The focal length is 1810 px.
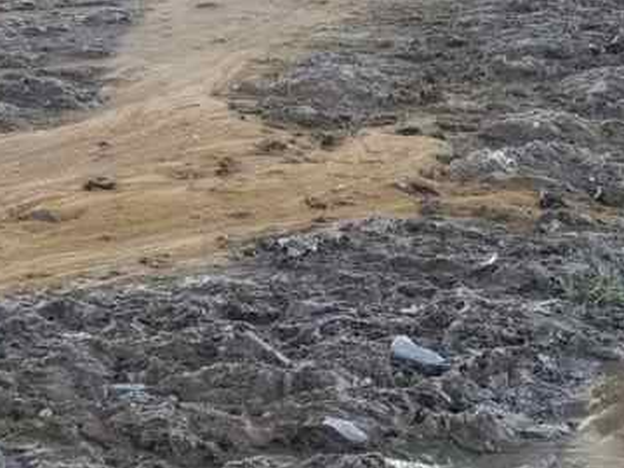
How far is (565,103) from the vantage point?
31.2ft

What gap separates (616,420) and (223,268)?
6.31 feet

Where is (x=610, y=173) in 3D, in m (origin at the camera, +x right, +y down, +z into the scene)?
(1.34, -0.27, 8.09)

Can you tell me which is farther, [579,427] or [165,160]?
[165,160]

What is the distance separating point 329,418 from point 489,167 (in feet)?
10.1

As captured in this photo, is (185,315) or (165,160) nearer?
(185,315)

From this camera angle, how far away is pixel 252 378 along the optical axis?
5655mm

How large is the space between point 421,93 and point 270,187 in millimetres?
2083

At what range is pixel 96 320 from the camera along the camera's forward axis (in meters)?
6.21

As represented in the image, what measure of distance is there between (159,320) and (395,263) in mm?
1093

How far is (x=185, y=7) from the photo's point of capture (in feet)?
42.1

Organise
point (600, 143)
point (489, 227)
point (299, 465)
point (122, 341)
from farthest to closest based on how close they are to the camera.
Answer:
point (600, 143), point (489, 227), point (122, 341), point (299, 465)

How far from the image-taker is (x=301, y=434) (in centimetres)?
530

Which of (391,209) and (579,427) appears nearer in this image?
(579,427)

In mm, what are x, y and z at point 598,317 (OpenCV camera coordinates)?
(1006, 293, 6340)

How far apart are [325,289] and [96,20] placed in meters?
6.18

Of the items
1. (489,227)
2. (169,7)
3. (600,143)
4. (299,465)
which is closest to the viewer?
(299,465)

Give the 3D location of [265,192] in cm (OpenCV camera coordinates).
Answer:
(-21, -19, 806)

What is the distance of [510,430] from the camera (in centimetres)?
540

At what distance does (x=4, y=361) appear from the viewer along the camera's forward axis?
5.81 meters

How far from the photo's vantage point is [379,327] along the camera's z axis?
6.15 metres

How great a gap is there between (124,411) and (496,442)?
1106 millimetres

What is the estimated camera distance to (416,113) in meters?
9.60
